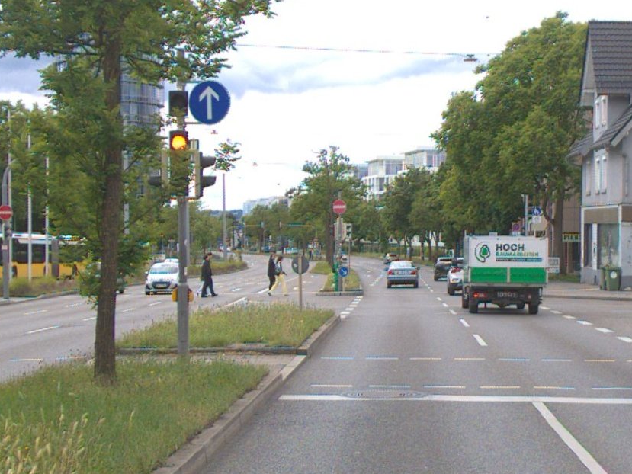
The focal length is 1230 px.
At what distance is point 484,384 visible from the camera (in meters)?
15.5

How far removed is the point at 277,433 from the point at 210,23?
4870 millimetres

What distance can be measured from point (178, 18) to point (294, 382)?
5.43m

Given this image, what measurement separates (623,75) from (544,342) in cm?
3537

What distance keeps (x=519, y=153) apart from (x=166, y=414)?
59284 millimetres

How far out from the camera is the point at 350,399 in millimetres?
13688

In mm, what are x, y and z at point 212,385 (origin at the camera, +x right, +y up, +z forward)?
(-1049, -1455, 12677)

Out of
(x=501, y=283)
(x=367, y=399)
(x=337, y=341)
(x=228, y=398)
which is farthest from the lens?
(x=501, y=283)

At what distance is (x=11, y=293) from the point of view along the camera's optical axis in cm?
5245

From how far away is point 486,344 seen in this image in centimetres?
2230

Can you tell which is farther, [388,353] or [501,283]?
[501,283]

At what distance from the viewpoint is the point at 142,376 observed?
1284cm

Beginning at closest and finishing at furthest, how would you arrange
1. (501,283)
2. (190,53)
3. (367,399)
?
(190,53), (367,399), (501,283)

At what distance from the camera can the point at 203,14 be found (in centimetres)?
1419

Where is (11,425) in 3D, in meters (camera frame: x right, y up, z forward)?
(-2.07, -1.23, 8.56)

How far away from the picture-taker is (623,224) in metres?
52.3

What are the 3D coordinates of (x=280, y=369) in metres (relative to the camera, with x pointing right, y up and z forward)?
(-0.48, -1.74, 16.93)

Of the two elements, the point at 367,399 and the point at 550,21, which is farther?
the point at 550,21

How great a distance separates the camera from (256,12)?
1267 centimetres

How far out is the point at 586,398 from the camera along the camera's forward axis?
13881 millimetres

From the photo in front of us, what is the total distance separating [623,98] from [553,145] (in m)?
11.4

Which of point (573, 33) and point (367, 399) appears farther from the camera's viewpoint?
point (573, 33)

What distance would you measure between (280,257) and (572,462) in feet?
142
